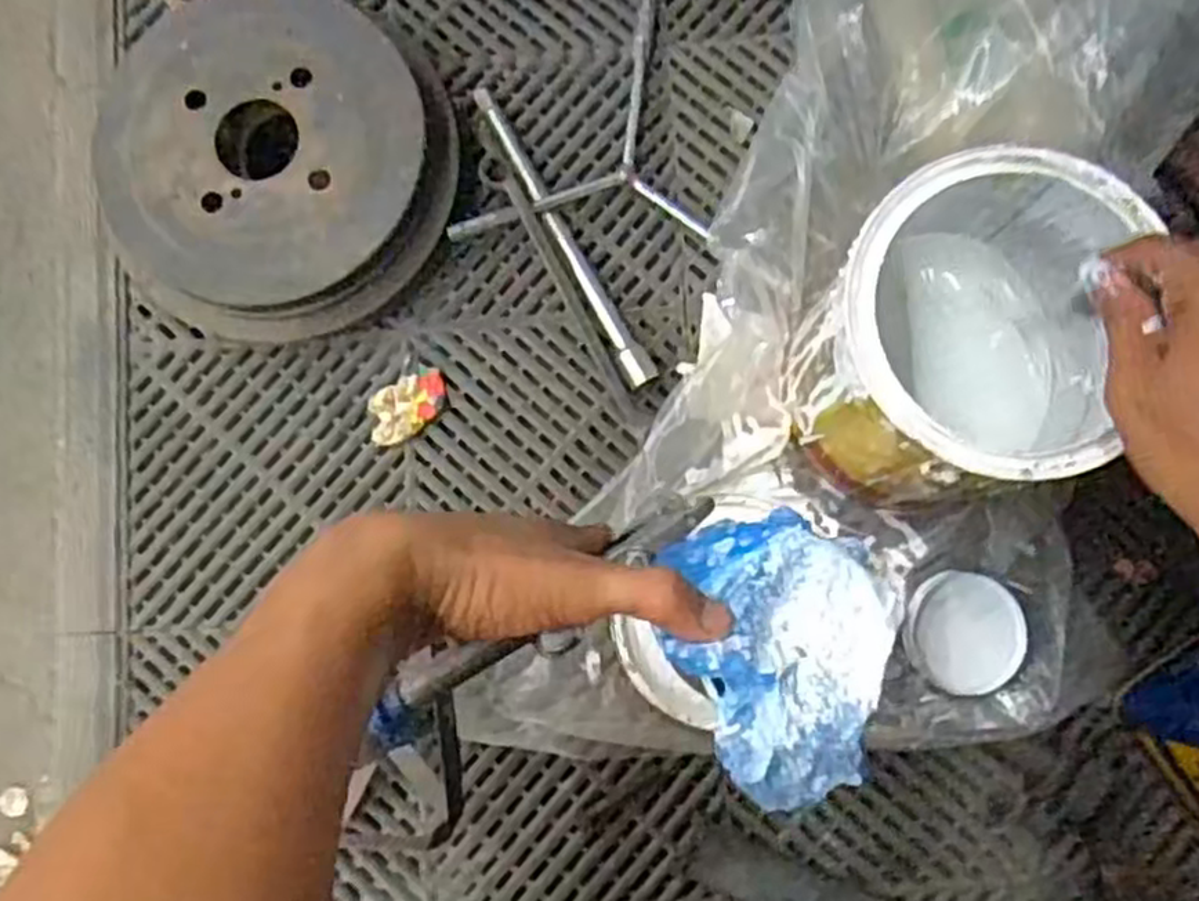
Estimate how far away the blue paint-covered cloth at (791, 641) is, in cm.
39.3
